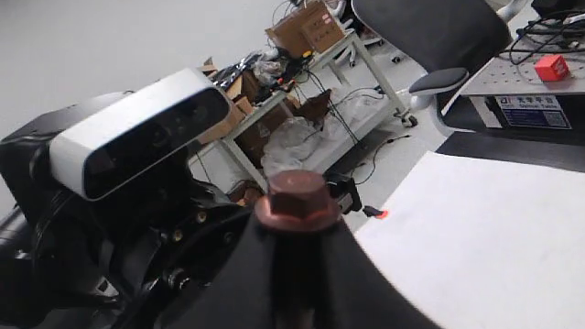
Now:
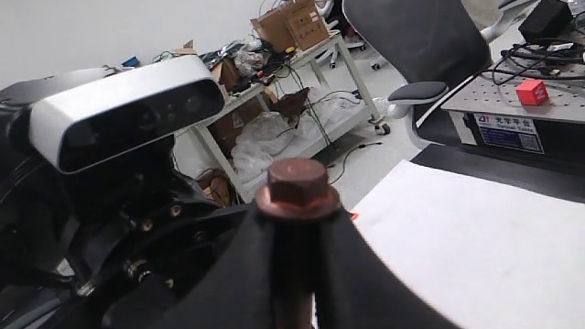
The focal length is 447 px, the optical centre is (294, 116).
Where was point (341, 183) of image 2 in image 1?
[373, 181]
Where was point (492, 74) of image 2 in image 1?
[510, 54]
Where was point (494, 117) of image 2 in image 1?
[516, 98]
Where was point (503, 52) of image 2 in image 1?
[518, 31]
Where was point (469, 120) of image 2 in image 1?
[491, 103]
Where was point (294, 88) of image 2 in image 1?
[315, 91]
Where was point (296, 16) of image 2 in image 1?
[309, 20]
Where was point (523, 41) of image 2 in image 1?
[538, 17]
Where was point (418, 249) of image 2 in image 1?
[452, 239]
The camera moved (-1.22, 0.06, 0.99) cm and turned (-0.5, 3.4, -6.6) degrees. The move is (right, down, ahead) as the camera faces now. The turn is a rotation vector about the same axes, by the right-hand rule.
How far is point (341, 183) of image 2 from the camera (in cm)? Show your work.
Same point in image 1: (373, 181)
Lens distortion: small
Corrected for the turn = (373, 181) rotated by (0.5, -3.4, 6.6) degrees = (338, 184)
Disparity in x = 338 - 341 = -3 px, too small to triangulate
Depth: about 219.6 cm
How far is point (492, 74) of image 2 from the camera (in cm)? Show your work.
Same point in image 1: (510, 54)
Lens distortion: small
Corrected for the turn = (510, 54) rotated by (0.5, -3.4, 6.6) degrees = (484, 75)
Disparity in x = 484 - 492 = -8 px, too small to triangulate
Depth: about 88.0 cm
